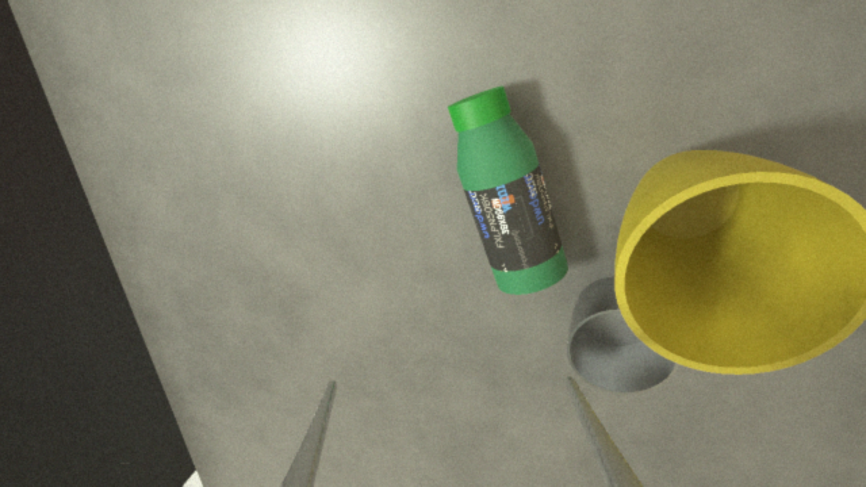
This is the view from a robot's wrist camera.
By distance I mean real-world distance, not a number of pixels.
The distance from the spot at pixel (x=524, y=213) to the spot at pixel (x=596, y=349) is 11 centimetres.
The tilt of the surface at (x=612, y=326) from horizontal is 0°.
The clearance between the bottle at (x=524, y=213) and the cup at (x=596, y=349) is 2 centimetres.
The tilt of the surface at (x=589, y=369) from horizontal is 87°.
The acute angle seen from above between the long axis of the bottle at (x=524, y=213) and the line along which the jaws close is 69°.
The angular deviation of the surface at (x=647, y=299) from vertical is 8°.
